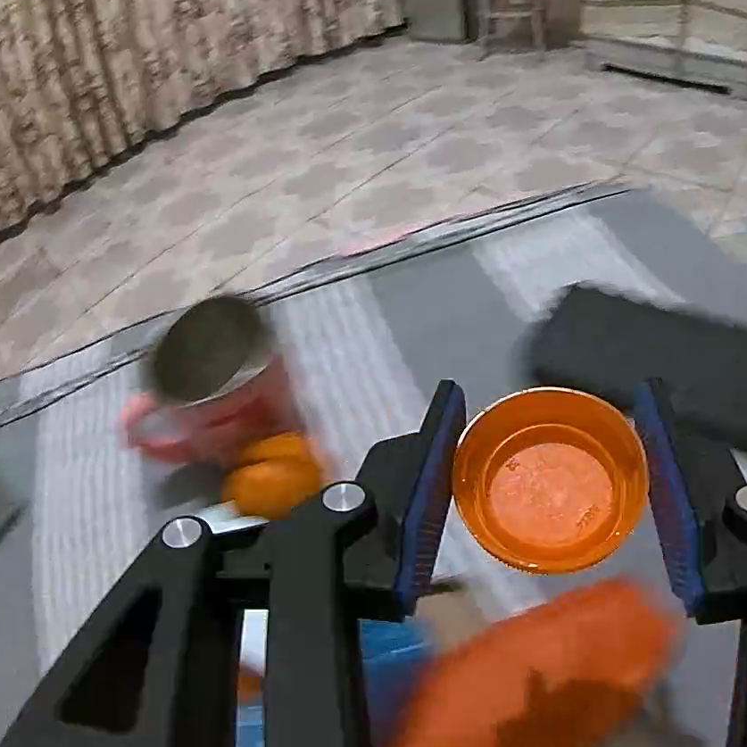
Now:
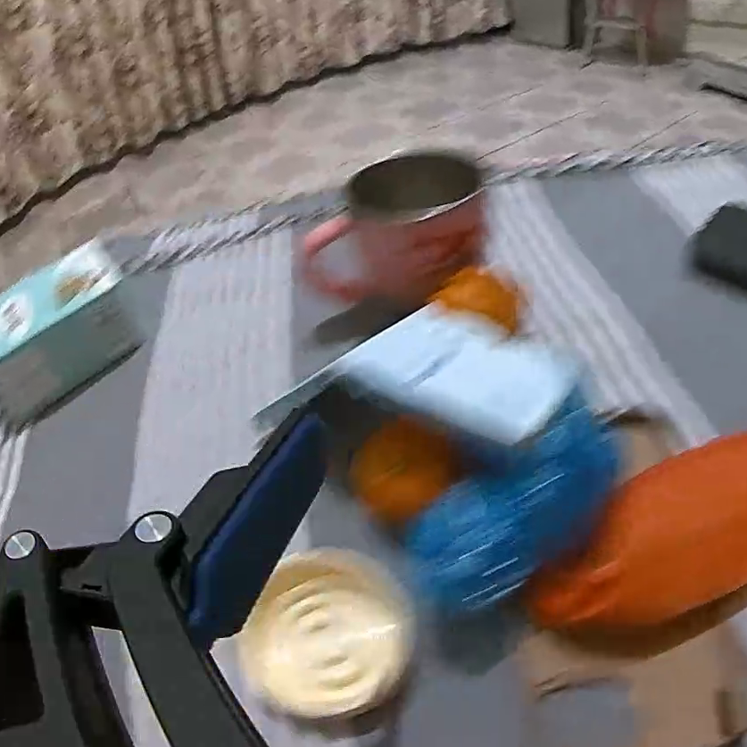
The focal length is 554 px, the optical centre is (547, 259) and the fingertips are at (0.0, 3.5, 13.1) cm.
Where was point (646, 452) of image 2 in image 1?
[459, 623]
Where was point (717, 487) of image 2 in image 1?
[527, 667]
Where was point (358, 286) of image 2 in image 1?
[178, 451]
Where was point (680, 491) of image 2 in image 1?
[486, 675]
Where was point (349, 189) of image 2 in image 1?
[155, 360]
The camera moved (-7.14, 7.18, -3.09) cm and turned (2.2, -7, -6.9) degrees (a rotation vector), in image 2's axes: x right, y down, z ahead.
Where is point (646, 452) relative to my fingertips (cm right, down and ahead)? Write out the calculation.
Same point in image 1: (459, 623)
Lens distortion: too large to triangulate
Estimated depth ≈ 22.2 cm
Right of the camera ≈ 4.2 cm
Down from the camera ≈ 8.2 cm
Offset = (right, down, depth) - fingertips = (4.2, 8.2, 22.2) - (0.0, 3.5, 13.1) = (4.2, 4.7, 9.1) cm
Between the fingers? no
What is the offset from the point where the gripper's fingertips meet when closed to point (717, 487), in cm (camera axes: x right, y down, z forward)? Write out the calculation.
Same point in image 1: (527, 667)
Lens distortion: too large to triangulate
Estimated depth ≈ 18.5 cm
Right of the camera ≈ 6.3 cm
Down from the camera ≈ 8.4 cm
Offset = (right, down, depth) - fingertips = (6.3, 8.4, 18.5) - (0.0, 3.5, 13.1) = (6.3, 4.9, 5.4) cm
Between the fingers? no
